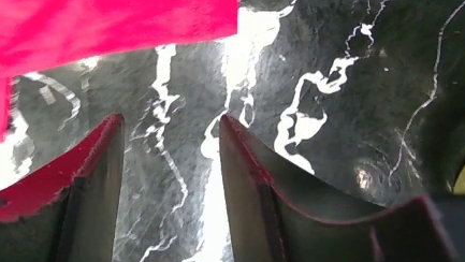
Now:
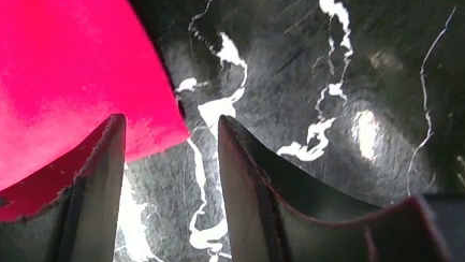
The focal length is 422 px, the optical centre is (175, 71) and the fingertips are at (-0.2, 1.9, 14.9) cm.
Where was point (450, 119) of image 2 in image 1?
[453, 87]
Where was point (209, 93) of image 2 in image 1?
[264, 3]
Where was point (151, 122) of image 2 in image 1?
[212, 11]
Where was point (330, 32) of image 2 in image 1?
out of view
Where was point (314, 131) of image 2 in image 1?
[337, 65]
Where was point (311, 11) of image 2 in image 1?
out of view
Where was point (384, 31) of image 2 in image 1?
out of view
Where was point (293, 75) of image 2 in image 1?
[336, 6]
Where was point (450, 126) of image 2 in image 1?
[451, 94]
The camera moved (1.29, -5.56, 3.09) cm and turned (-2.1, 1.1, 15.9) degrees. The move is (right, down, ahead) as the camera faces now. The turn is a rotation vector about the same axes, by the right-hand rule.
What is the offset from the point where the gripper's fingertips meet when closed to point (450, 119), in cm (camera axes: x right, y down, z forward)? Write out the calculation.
Match in image 1: (453, 87)
Lens distortion: small
With the camera's turn undone = (453, 87) rotated by (2.1, -1.1, -15.9) degrees = (434, -3)
Disparity in y = -3 - 119 = -122 px
Pixels from centre = -3 - 71 = -74 px
Depth = (focal length · move down - pixels from centre · move ahead) / disparity = (422 · (-5.56) - (-74) · 3.09) / (-122) = (-2346.32 - (-228.66)) / (-122) = -2117.66 / (-122) = 17.4 cm
Right of the camera ≈ 11.5 cm
Down from the camera ≈ 2.0 cm
Offset = (right, down, depth) - fingertips = (11.5, 2.0, 17.4) - (-0.2, 1.9, 14.9) = (11.7, 0.1, 2.5) cm
Between the fingers? no
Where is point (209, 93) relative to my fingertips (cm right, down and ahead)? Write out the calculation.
Match in image 1: (264, 3)
Lens distortion: small
With the camera's turn undone = (264, 3) rotated by (2.1, -1.1, -15.9) degrees = (232, -33)
Disparity in y = -33 - 93 = -126 px
Pixels from centre = -33 - 71 = -104 px
Depth = (focal length · move down - pixels from centre · move ahead) / disparity = (422 · (-5.56) - (-104) · 3.09) / (-126) = (-2346.32 - (-321.36)) / (-126) = -2024.96 / (-126) = 16.1 cm
Right of the camera = (x - centre x) · depth / focal length = (209 - 175) · 16.1 / 422 = 1.3 cm
Down from the camera = (y - centre y) · depth / focal length = (93 - 71) · 16.1 / 422 = 0.8 cm
Offset = (right, down, depth) - fingertips = (1.3, 0.8, 16.1) - (-0.2, 1.9, 14.9) = (1.5, -1.1, 1.2) cm
Between the fingers? no
